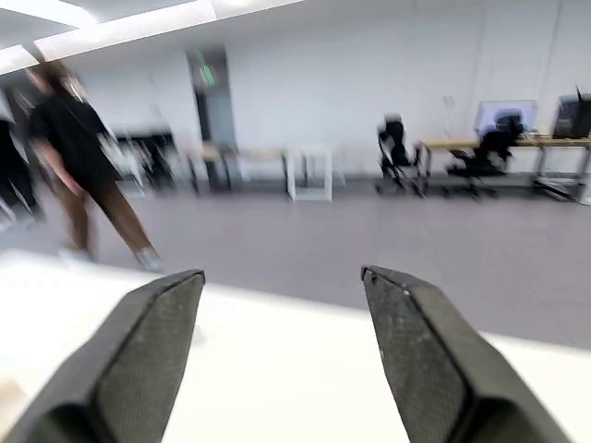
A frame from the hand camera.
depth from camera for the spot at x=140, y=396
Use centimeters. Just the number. 6.3
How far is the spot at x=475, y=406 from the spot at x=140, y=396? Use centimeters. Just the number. 6.7
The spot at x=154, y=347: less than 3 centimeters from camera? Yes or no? No
